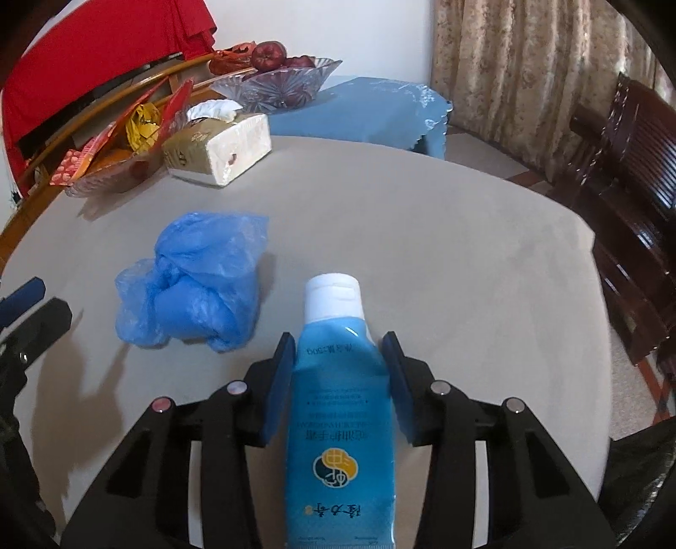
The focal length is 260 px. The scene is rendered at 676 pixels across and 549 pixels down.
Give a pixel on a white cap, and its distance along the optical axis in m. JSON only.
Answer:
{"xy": [334, 298], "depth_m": 0.117}

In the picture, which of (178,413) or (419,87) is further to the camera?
(419,87)

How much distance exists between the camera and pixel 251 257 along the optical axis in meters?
0.115

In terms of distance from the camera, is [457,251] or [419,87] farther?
[419,87]

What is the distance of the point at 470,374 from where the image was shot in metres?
0.113

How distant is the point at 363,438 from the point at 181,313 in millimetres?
102

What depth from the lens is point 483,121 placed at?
144.7cm

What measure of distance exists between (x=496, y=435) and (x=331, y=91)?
0.657m

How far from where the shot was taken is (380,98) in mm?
450

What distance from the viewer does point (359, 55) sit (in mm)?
1353

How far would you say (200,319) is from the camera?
0.113 m

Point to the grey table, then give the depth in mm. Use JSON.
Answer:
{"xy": [464, 275], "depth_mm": 152}

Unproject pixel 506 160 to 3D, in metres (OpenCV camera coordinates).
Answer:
(1.110, -0.770, 1.328)

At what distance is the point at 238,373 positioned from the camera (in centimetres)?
12.1

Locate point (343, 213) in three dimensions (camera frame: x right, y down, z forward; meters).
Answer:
(0.003, -0.048, 0.194)

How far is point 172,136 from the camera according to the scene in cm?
23.1

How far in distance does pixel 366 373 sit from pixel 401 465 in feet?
0.159

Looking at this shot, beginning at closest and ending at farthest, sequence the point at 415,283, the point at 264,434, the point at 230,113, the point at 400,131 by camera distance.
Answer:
the point at 264,434 < the point at 415,283 < the point at 230,113 < the point at 400,131

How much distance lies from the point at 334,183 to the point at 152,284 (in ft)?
0.554
